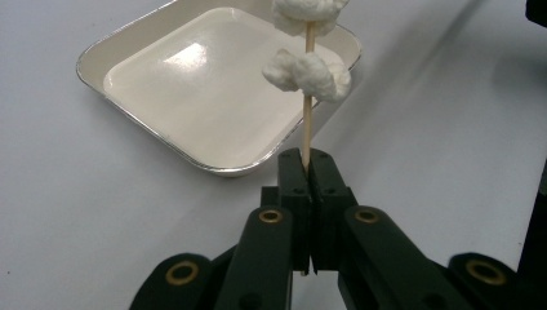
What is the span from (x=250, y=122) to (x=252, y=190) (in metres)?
0.047

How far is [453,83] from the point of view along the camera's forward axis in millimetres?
204

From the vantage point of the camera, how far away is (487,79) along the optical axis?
207mm

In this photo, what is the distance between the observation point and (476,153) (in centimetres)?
16.9

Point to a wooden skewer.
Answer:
(307, 123)

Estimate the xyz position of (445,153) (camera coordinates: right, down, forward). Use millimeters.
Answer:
(104, -1, 169)

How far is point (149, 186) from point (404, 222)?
0.136 metres

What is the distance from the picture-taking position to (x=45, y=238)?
134mm

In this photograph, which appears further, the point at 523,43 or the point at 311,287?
the point at 523,43

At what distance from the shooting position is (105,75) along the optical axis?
193 mm

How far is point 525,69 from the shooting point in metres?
0.215

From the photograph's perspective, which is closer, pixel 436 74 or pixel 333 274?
pixel 333 274

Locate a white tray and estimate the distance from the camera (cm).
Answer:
(195,91), 18.9 cm

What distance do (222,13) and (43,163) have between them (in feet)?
0.577

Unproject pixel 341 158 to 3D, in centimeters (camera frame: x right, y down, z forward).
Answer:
(4.0, 0.2, 16.5)

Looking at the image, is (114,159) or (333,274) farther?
(114,159)

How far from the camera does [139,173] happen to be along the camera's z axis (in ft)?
0.509

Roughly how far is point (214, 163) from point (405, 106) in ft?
0.434

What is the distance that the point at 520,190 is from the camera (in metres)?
0.155
